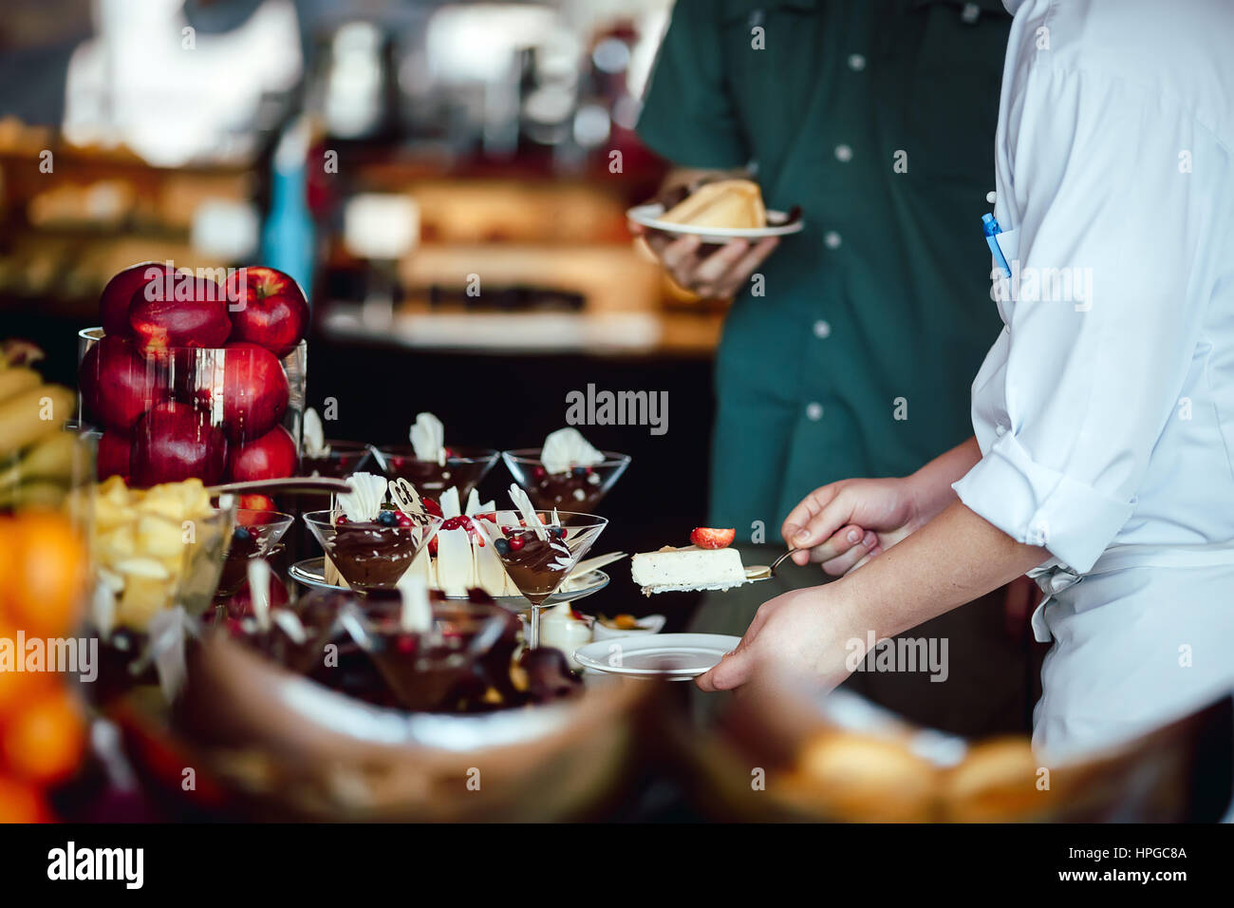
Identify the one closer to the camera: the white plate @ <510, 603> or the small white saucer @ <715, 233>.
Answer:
The white plate is nearer.
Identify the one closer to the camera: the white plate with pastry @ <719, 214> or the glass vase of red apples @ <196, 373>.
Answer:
The glass vase of red apples is nearer.
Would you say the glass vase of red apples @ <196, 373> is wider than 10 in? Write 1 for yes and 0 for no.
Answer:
0
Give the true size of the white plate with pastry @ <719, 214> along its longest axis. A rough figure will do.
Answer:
Around 7 in, longest side.
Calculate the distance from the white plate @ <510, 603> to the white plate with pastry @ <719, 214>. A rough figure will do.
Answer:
They're about 25 in apart.
